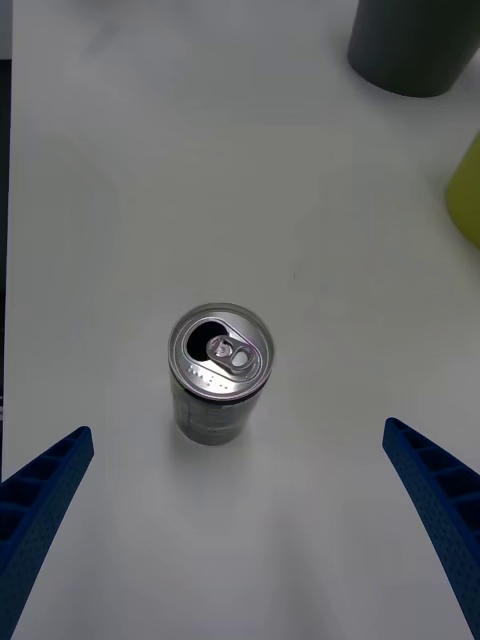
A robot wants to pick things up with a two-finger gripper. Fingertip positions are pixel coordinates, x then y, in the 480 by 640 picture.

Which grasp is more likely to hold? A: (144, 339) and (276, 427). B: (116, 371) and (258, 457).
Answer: A

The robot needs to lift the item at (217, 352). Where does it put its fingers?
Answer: [[148, 354], [283, 385]]

